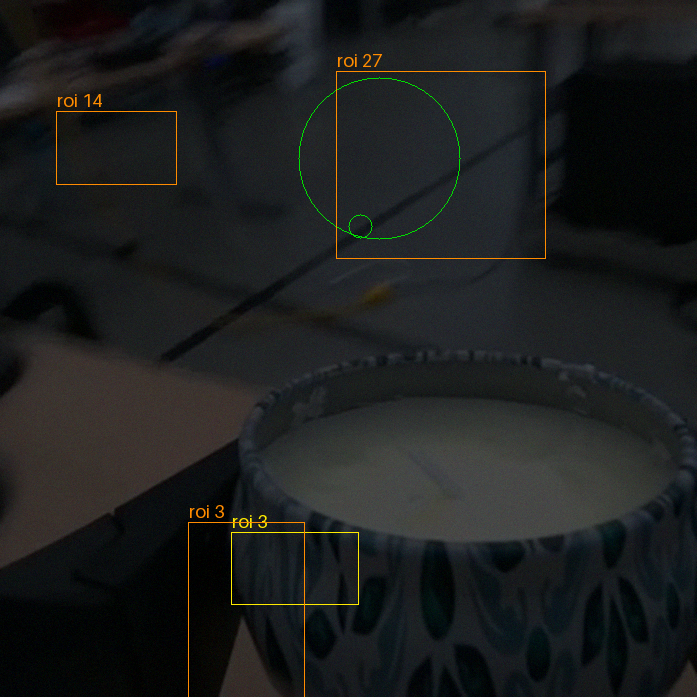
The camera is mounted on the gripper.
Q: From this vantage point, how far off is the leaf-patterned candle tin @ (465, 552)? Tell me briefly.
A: 6.4 centimetres from the camera.
